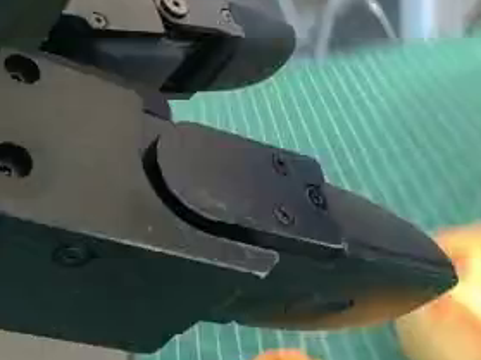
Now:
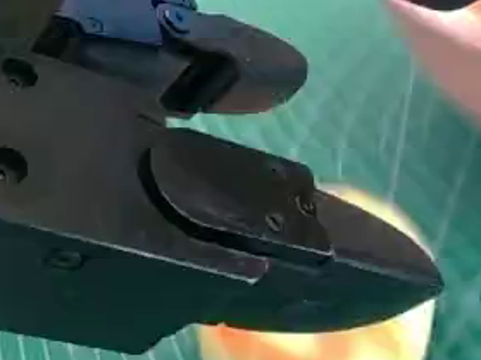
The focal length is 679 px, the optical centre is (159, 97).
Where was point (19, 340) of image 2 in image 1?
hidden
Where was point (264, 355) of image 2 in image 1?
[459, 316]
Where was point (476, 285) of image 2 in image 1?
out of view
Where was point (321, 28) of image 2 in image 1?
out of view
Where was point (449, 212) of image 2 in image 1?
out of view
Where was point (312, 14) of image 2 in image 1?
out of view
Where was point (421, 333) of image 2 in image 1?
out of view
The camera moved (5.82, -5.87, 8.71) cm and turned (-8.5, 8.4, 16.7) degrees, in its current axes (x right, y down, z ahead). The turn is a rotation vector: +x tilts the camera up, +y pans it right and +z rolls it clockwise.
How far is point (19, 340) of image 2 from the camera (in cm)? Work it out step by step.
Match in image 1: hidden, so can't triangulate
Depth ~ 26.9 cm
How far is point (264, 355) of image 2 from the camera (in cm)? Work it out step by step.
Match in image 1: (459, 316)
Lens distortion: small
With the camera's turn undone = (459, 316) rotated by (8.5, -8.4, -16.7) degrees = (373, 129)
Parallax in y = 129 - 355 = -226 px
Pixels from centre = 129 - 97 = 32 px
Depth = (focal length * move down - pixels from centre * move ahead) / parallax = (679 * (-5.87) - 32 * 8.71) / (-226) = (-3985.73 - 278.72) / (-226) = -4264.45 / (-226) = 18.9 cm
